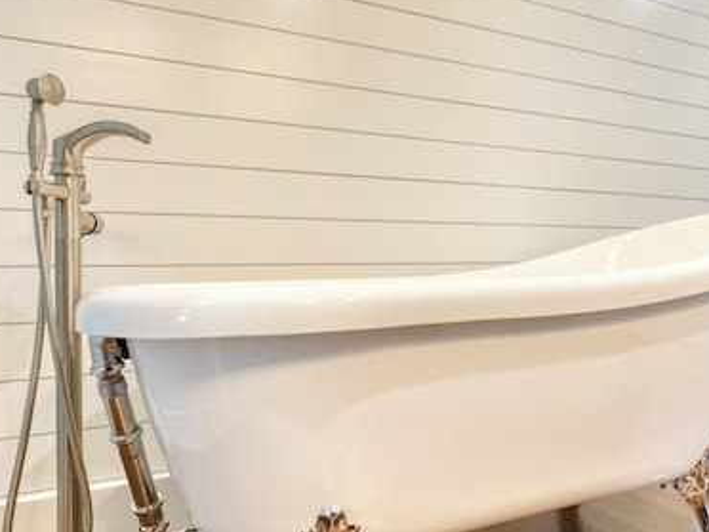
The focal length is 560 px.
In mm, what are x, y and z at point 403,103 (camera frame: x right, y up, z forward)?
(142, 452, 1569)

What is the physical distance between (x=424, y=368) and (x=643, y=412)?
1.38 feet

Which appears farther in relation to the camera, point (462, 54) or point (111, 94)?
point (462, 54)

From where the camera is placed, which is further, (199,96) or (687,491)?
(199,96)

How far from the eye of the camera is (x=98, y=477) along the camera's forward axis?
131 centimetres

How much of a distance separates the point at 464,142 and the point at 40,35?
1044mm

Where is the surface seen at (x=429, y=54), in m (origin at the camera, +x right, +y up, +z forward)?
(0.22, 0.61, 1.61)

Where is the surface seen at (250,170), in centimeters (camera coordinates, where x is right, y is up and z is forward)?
(-24, 23, 142)

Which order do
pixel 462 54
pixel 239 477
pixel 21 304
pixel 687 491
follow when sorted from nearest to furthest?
pixel 239 477 < pixel 687 491 < pixel 21 304 < pixel 462 54

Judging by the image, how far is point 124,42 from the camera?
4.38 ft

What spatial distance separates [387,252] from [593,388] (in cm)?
80

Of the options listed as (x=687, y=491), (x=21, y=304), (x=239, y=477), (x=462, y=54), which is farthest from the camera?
(x=462, y=54)

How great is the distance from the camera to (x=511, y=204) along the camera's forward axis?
67.1 inches

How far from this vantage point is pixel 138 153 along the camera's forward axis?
1.33m

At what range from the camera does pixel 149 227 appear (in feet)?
4.39

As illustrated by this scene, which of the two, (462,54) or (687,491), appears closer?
(687,491)

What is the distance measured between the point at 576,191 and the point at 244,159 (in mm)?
1075

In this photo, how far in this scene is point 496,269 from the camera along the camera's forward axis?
1.34m

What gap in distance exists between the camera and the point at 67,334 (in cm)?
100

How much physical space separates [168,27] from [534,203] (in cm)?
112

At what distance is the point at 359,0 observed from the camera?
1532 mm

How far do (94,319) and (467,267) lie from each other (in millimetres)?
1123

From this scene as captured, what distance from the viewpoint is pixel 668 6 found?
6.51 ft
